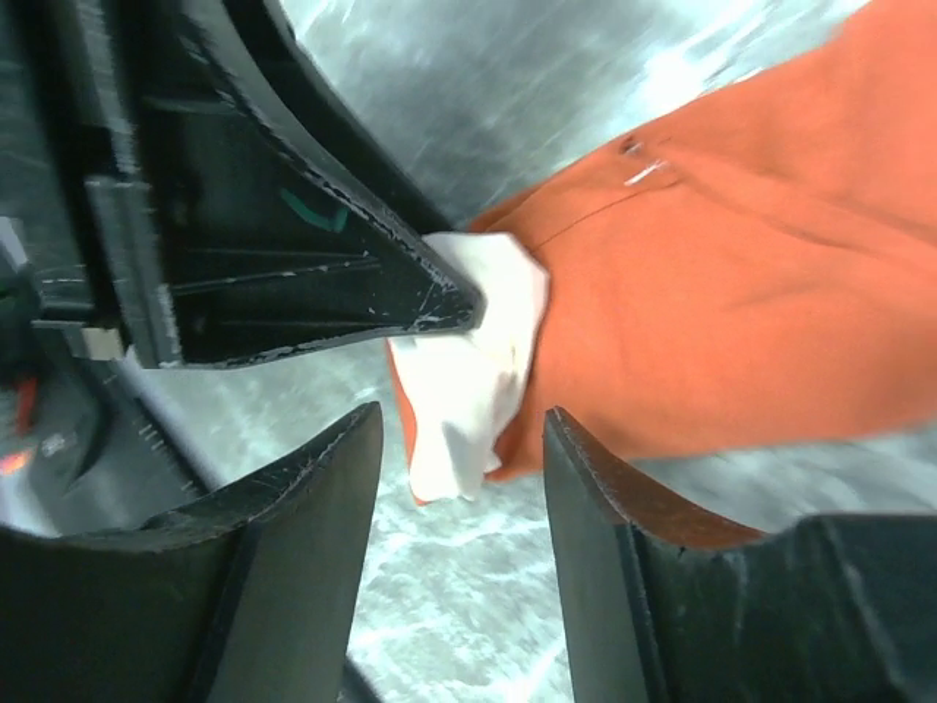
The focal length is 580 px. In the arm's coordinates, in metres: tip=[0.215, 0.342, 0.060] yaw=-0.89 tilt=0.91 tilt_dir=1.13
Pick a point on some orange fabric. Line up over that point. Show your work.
Orange fabric: pixel (743, 292)
Spot straight below the gripper: (503, 405)
Offset right in the picture ≈ 0.063 m
Offset up in the picture ≈ 0.033 m
Picture right, in the arm's axes = (cos(yaw), sin(yaw)) = (cos(-0.89), sin(-0.89)) = (0.629, -0.777)
Picture up, in the arm's axes = (-sin(yaw), cos(yaw)) = (0.777, 0.629)
Move = offset right × picture right + offset up × picture up = 0.063 × (0.629, -0.777) + 0.033 × (0.777, 0.629) = (0.065, -0.028) m
New position = tip + move = (0.215, 0.342) + (0.065, -0.028) = (0.280, 0.314) m
Distance to move = √(0.065² + (-0.028)²) = 0.071 m
Already lined up (within 0.02 m)? 0.071 ≥ 0.02, so no
